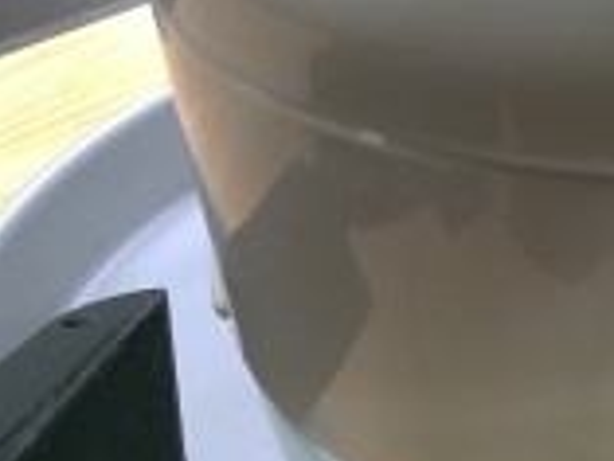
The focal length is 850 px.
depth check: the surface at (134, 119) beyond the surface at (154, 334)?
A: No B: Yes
B

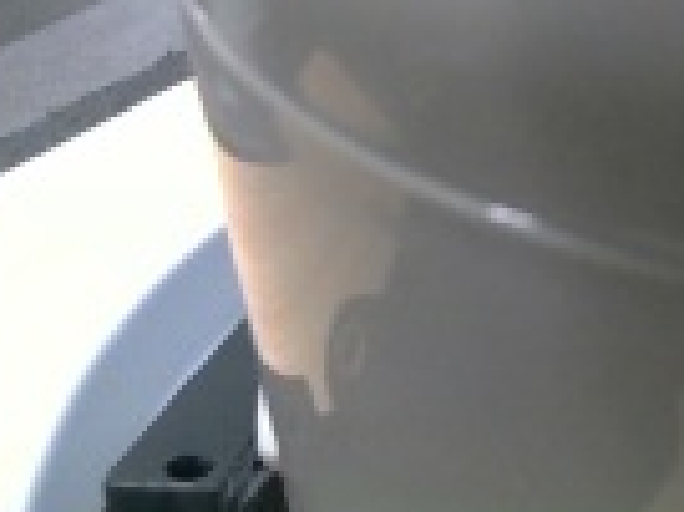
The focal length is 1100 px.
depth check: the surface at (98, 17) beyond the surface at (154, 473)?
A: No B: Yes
B

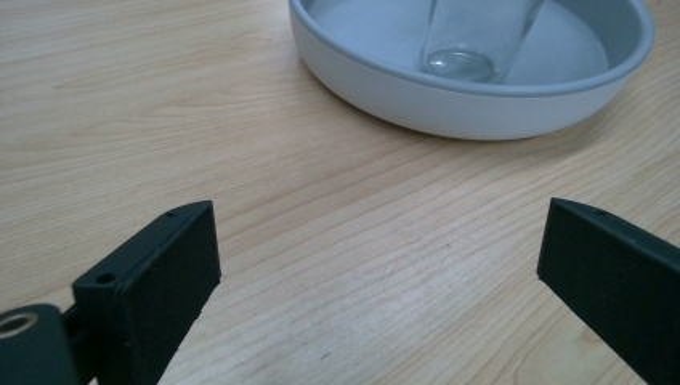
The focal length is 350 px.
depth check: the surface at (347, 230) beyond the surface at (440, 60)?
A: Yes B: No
B

